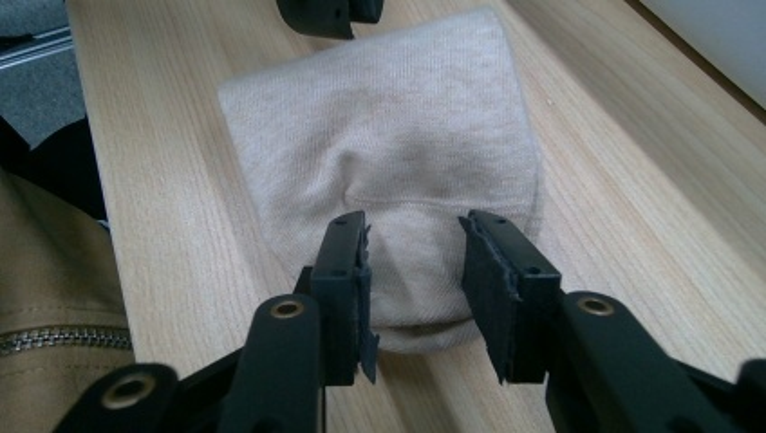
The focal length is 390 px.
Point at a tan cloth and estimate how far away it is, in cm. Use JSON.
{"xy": [60, 284], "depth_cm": 14.9}
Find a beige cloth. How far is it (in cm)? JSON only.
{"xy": [378, 127], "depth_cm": 11.0}
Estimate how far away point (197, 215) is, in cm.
13.1
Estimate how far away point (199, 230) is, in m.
0.13
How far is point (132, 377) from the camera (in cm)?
5.4
